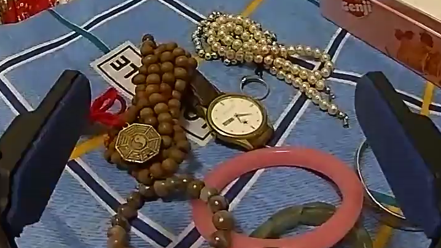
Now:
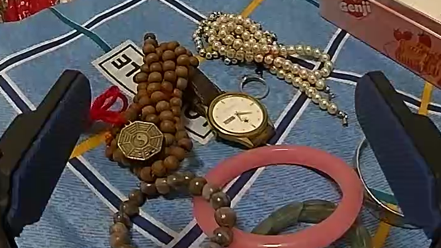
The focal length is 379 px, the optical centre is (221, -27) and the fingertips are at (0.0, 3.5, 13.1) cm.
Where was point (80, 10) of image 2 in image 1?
[79, 11]
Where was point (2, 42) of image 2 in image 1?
[1, 43]
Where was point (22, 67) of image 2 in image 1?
[21, 68]
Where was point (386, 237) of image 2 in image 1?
[387, 240]
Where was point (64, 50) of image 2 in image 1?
[63, 51]
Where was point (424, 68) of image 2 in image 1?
[425, 68]
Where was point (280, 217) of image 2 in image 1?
[280, 219]
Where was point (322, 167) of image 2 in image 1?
[322, 169]
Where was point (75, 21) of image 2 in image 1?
[74, 23]
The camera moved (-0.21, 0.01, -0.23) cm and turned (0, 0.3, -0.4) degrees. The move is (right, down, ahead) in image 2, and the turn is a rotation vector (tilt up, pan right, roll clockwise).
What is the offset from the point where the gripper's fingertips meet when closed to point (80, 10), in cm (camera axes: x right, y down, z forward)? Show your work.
In image 1: (79, 11)
Lens distortion: small
Corrected for the turn = (79, 11) rotated by (0, -0.3, 0.4) degrees = (76, 10)
Disparity in x = 76 - 80 = -4 px, too small to triangulate
Estimated depth ≈ 29.3 cm
Right of the camera ≈ -11.5 cm
Down from the camera ≈ 3.0 cm
From the fingertips = (right, down, depth) - fingertips = (-11.5, 3.0, 29.3) - (0.0, 3.5, 13.1) = (-11.5, -0.5, 16.2) cm
Between the fingers? no
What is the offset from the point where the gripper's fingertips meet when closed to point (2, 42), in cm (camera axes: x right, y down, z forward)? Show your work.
In image 1: (1, 43)
Lens distortion: too large to triangulate
Estimated depth ≈ 23.4 cm
Right of the camera ≈ -15.6 cm
Down from the camera ≈ 4.9 cm
From the fingertips = (right, down, depth) - fingertips = (-15.6, 4.9, 23.4) - (0.0, 3.5, 13.1) = (-15.6, 1.4, 10.3) cm
Between the fingers? no
